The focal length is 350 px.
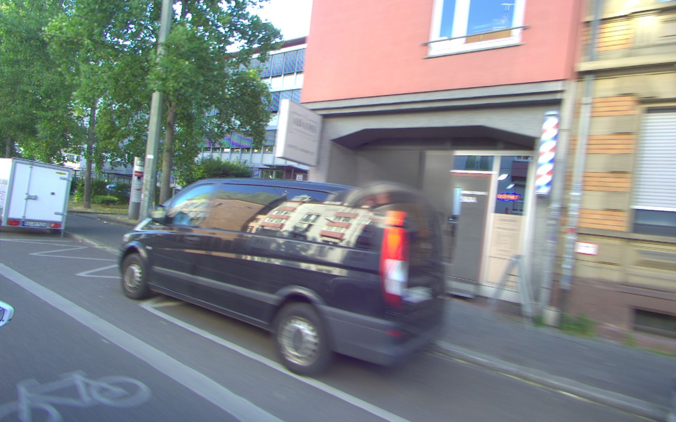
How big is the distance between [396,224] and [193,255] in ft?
9.06

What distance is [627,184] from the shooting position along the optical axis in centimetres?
566

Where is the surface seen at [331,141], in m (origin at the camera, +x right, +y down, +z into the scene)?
(-0.20, -1.94, 8.92)

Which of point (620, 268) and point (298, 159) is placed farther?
point (298, 159)

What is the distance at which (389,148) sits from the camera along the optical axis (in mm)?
9292

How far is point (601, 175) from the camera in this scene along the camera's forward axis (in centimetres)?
585

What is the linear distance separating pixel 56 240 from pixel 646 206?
13.8m

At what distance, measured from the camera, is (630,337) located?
17.8 feet

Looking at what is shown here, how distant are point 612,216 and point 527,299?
6.20ft

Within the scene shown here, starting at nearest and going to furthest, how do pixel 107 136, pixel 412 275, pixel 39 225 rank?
pixel 412 275
pixel 39 225
pixel 107 136

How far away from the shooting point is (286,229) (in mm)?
3654

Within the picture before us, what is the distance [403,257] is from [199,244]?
8.51ft

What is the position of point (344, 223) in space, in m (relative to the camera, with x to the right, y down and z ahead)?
(0.05, 0.03, 3.21)

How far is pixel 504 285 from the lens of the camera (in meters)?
6.50

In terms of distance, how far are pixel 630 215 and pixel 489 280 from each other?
2.75 meters

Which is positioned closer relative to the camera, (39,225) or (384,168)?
(384,168)

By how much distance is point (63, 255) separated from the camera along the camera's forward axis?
7827mm

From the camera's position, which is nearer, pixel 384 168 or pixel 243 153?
pixel 384 168

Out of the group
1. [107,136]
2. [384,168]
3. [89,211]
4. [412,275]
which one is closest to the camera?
[412,275]

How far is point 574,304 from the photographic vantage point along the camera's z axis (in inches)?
231

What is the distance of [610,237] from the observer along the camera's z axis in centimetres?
571

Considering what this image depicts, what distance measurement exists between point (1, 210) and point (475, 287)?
12.3 meters

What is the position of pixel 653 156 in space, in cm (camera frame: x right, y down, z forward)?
(517, -101, 572)
